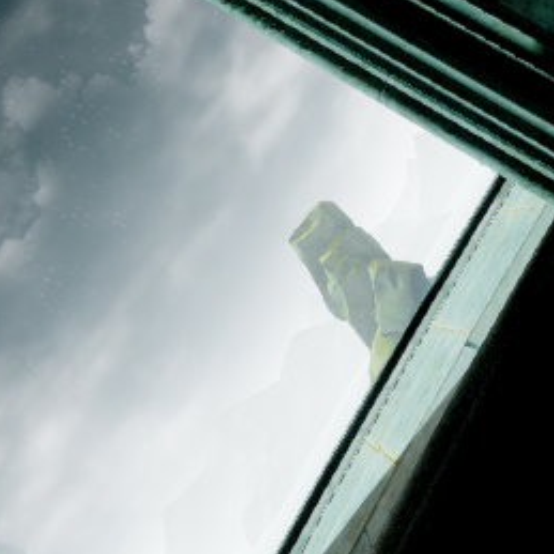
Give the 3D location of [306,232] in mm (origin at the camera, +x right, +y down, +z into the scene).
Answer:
(3671, -5443, 76678)

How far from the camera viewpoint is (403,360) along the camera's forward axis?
584 centimetres

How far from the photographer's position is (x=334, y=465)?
607 centimetres

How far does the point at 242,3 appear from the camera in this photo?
2.69 metres

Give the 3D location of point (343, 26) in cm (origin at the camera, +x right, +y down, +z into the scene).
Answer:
(26, -99, 256)

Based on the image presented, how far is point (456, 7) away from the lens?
220 centimetres

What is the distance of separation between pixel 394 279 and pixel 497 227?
2568 inches

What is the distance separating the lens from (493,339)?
2578 mm

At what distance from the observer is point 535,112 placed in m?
2.39

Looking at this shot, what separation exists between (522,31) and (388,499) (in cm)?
210

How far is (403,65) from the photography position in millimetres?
2521

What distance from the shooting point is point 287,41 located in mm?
2690

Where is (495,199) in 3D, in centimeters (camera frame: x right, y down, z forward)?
(197, -71, 594)

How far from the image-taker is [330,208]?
248ft

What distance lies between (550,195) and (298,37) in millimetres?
1184
